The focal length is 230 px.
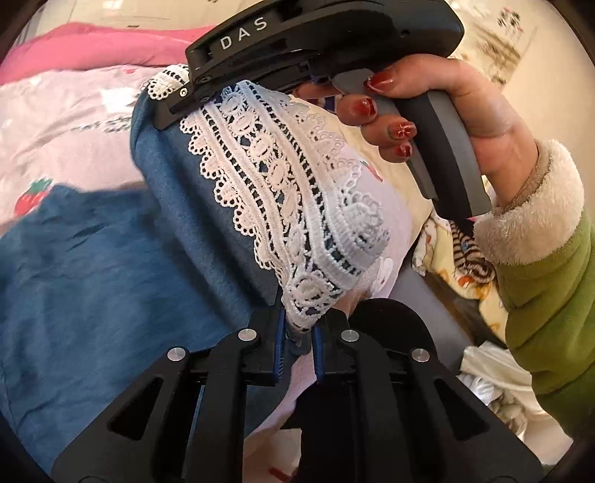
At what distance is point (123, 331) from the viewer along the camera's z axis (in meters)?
0.099

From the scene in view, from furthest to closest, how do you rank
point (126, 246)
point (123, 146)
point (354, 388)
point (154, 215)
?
point (123, 146)
point (154, 215)
point (126, 246)
point (354, 388)

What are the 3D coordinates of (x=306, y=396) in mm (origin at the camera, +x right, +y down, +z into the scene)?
(9, 149, 177)

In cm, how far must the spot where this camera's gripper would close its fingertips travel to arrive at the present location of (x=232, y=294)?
3.7

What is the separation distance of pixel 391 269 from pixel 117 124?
48.8cm

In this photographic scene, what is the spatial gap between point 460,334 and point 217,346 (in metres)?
0.823

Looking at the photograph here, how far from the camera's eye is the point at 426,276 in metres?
0.672

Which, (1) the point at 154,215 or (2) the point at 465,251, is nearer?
(1) the point at 154,215

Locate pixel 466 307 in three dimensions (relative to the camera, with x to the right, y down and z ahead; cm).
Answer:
(54.2, 22.7, 56.3)

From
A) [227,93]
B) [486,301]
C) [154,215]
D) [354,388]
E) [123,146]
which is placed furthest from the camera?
[486,301]

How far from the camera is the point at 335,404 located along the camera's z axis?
0.165 metres

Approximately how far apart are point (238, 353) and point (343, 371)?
35mm

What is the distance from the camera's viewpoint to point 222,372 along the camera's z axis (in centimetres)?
5.8

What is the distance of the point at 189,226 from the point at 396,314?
0.218 meters

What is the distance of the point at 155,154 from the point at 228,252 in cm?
7.9

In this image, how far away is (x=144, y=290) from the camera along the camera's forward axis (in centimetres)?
12.4

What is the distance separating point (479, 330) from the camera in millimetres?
545

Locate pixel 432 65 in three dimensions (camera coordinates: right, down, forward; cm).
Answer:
(6.0, -7.6, 6.6)

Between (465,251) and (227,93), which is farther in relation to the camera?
(465,251)

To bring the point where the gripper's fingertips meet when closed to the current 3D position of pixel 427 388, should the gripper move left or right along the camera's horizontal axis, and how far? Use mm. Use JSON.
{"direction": "right", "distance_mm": 38}

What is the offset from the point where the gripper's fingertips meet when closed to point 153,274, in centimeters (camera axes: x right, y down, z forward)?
(-9.9, -0.9, 0.3)

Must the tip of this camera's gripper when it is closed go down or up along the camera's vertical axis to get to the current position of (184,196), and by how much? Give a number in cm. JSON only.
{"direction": "up", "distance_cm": 5.8}

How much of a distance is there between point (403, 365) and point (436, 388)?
1.6 centimetres

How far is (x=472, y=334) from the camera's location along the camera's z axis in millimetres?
571

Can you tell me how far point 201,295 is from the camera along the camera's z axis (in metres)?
0.142

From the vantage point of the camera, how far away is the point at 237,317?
12.1 centimetres

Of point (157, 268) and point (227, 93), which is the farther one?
point (157, 268)
